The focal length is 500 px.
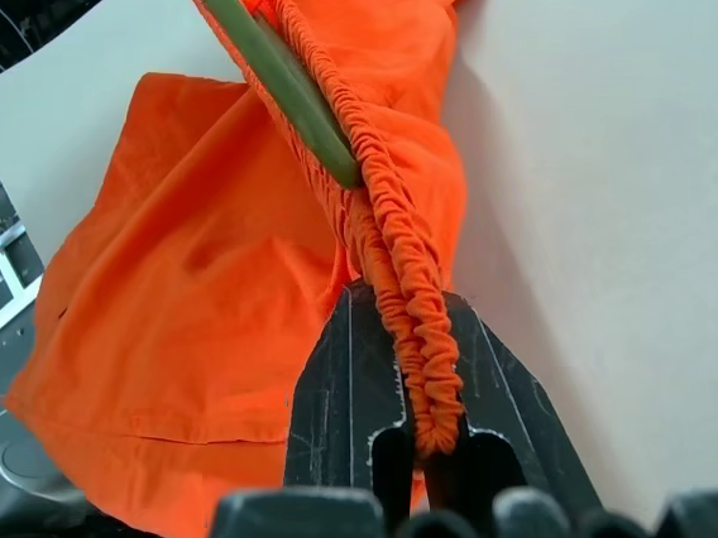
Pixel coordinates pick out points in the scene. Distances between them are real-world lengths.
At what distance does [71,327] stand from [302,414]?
0.690 feet

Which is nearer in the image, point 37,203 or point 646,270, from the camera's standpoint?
point 646,270

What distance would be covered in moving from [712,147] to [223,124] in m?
0.226

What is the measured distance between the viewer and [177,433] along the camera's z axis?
0.633 feet

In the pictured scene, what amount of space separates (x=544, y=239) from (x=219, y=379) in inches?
5.85

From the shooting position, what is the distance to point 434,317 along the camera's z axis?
6.7 centimetres

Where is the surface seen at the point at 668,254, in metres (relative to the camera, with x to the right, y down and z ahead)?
(0.121, -0.006, 0.194)

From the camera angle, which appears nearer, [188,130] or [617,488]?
[617,488]

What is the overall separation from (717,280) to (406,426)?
0.177 metres

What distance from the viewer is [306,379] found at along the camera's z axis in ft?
0.213

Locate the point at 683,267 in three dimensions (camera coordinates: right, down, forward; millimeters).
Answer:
(124, -1, 188)

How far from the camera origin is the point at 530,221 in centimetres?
22.5

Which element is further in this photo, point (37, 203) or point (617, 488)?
point (37, 203)

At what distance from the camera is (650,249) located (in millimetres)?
197

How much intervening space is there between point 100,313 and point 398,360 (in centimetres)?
21.0

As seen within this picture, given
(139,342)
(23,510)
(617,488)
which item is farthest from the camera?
(23,510)

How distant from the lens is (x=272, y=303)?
0.679ft

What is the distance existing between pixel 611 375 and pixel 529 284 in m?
0.048

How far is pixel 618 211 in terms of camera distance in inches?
8.33

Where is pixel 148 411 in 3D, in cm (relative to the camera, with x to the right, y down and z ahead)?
(-8.4, 5.7, 20.0)

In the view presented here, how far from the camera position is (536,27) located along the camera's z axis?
0.294m

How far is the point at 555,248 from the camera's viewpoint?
0.700 feet

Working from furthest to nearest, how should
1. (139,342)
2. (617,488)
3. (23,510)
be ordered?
(23,510) → (139,342) → (617,488)
